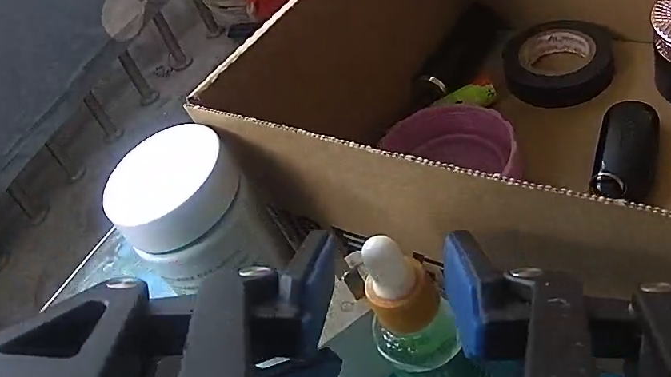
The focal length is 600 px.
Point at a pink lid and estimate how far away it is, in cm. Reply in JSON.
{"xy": [469, 137], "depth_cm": 31.5}
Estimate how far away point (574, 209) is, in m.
0.131
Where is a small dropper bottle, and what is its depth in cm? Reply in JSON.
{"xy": [416, 335], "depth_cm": 15.5}
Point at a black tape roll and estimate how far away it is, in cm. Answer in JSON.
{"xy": [558, 61], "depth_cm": 35.3}
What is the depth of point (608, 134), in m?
0.287
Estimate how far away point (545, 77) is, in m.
0.333
